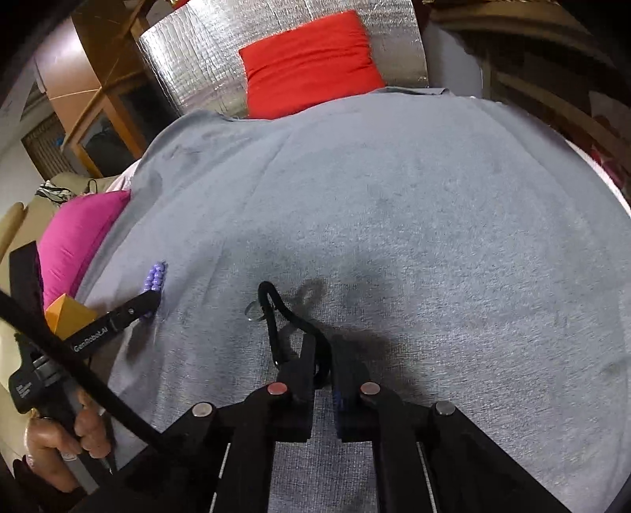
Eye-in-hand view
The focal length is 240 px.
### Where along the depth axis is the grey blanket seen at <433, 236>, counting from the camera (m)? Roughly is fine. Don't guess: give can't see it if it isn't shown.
Approx. 0.15 m

